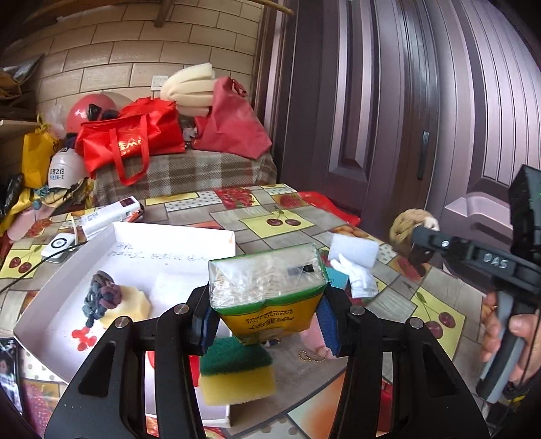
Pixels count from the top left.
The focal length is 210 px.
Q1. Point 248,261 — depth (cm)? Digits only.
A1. 9.2

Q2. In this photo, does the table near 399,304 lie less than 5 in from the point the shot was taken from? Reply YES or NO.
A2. NO

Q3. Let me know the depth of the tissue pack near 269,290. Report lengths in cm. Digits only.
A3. 8.4

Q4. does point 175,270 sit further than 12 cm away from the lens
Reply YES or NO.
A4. YES

